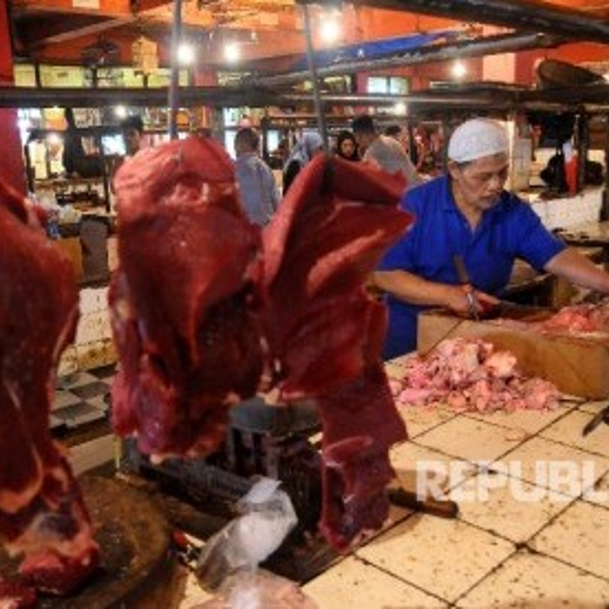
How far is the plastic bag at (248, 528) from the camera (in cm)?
197.8
